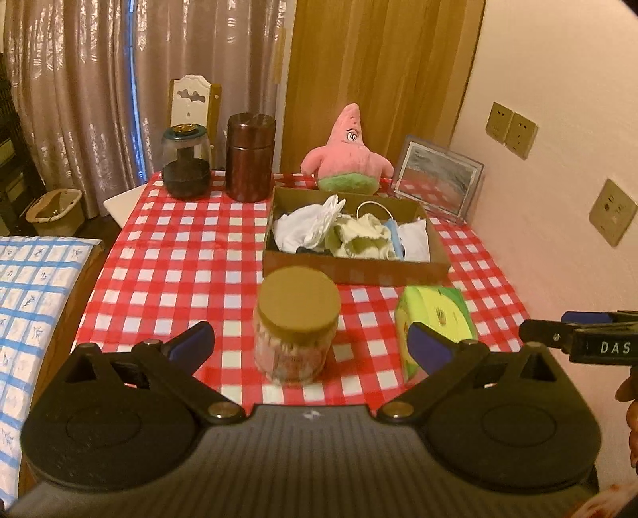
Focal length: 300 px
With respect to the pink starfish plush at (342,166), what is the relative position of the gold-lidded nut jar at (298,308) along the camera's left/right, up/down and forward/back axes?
Left: 0.078 metres; down: 0.239 metres; back: 0.324 metres
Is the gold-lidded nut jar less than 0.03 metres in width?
No
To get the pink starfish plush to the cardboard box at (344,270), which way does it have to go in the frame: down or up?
Down
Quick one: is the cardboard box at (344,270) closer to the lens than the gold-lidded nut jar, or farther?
Farther
